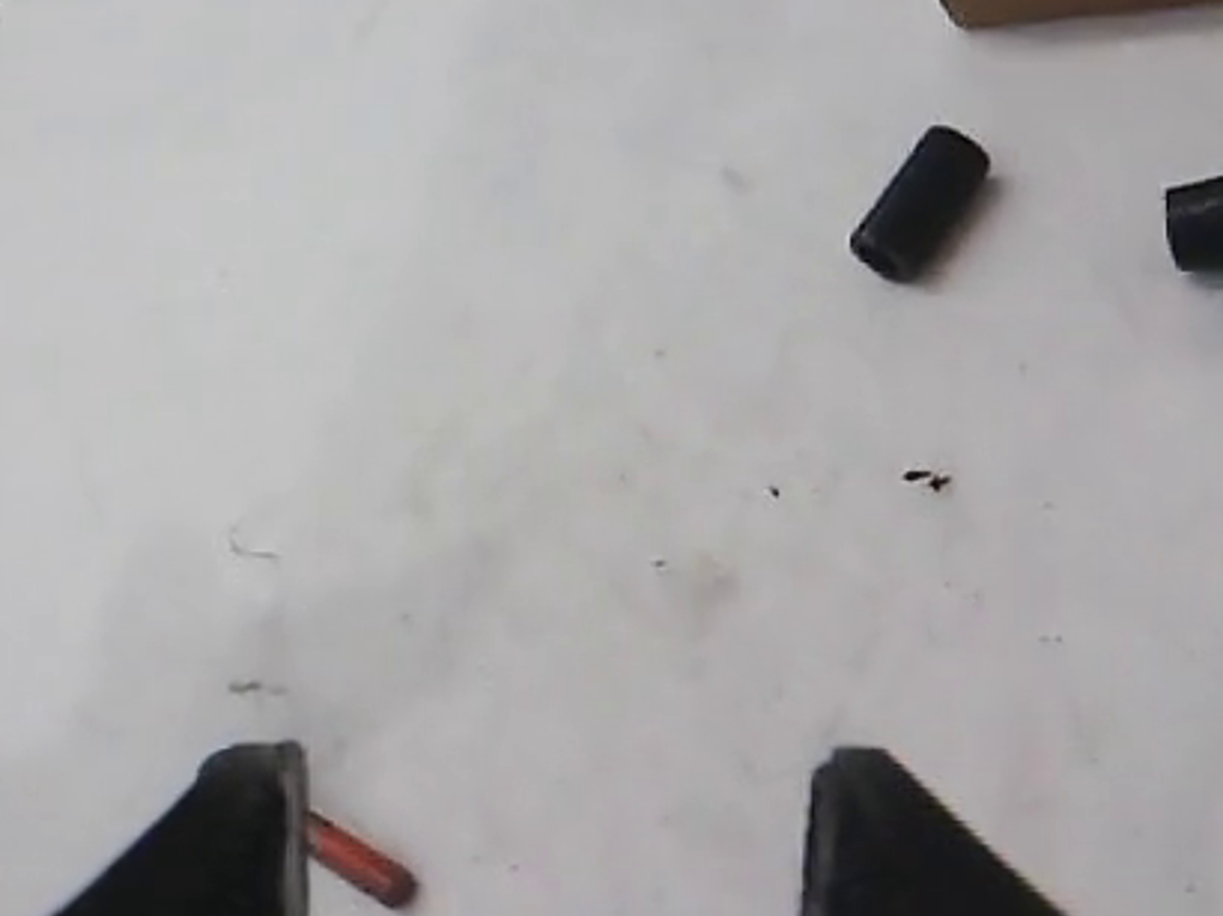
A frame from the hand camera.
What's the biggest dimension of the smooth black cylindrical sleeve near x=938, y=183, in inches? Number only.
1.5

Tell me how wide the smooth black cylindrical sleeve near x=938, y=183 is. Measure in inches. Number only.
0.8

